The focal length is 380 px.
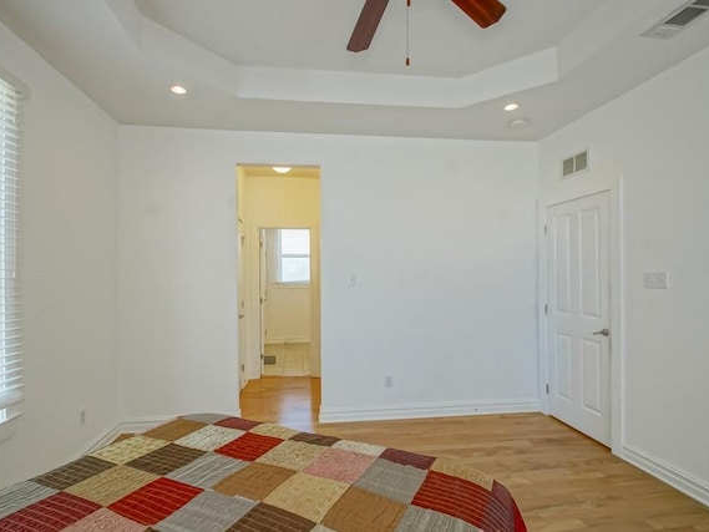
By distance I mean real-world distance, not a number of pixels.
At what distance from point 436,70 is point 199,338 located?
116 inches

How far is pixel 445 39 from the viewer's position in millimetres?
2489

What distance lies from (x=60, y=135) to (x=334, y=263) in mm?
2217

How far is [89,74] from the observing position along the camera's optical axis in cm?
242

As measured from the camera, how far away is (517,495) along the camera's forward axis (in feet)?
7.77

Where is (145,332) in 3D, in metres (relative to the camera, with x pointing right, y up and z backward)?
(-1.83, -0.58, -3.30)

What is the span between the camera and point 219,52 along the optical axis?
2.58 m

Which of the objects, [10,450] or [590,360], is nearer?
[10,450]

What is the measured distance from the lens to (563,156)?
11.4 ft

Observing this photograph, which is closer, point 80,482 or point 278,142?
point 80,482

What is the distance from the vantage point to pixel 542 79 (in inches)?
105

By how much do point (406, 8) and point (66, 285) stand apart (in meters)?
2.75

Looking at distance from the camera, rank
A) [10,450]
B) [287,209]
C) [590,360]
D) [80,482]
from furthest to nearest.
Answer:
[287,209], [590,360], [10,450], [80,482]

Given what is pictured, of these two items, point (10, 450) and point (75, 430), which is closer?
point (10, 450)

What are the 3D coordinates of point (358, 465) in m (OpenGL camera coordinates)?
(0.01, -0.71, -1.36)

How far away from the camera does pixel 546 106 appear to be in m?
3.03

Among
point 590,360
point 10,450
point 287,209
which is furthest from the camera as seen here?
point 287,209

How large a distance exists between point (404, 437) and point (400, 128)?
8.76 ft

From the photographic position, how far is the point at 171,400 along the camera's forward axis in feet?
10.9

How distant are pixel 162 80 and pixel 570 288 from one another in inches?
142

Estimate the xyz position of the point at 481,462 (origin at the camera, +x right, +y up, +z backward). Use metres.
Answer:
(0.91, -1.41, -2.78)

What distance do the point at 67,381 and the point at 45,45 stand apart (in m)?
2.06

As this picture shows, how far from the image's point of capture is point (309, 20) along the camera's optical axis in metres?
2.29
